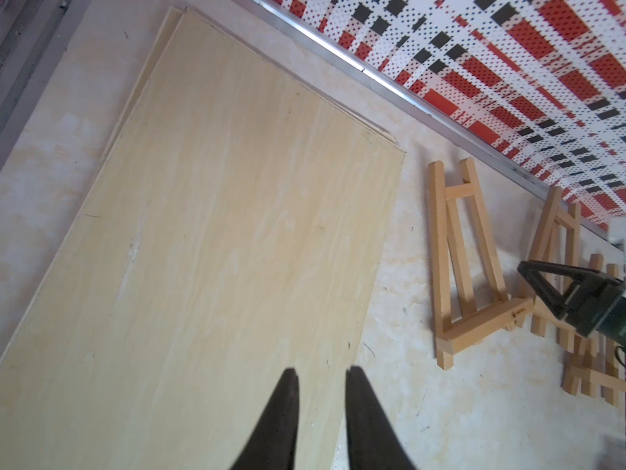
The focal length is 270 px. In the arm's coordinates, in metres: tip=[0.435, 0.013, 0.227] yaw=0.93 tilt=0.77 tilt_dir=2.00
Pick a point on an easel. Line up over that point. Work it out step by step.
Easel: pixel (467, 265)
Where the gripper would land: (238, 319)
Offset right in the picture: about 0.348 m
Offset up in the picture: about 0.061 m
Picture right, in the arm's axes = (cos(yaw), sin(yaw)) = (cos(0.93), sin(0.93)) = (0.598, 0.802)
Picture up, in the arm's axes = (-sin(yaw), cos(yaw)) = (-0.802, 0.598)
Move = offset right * picture right + offset up * picture up = 0.348 * (0.598, 0.802) + 0.061 * (-0.802, 0.598) = (0.159, 0.316) m
Goal = tip + move = (0.435, 0.013) + (0.159, 0.316) = (0.594, 0.329) m
Length of the move = sqrt(0.159^2 + 0.316^2) = 0.354 m
Lined up before the move (within 0.02 m)? 0.354 >= 0.02, so no
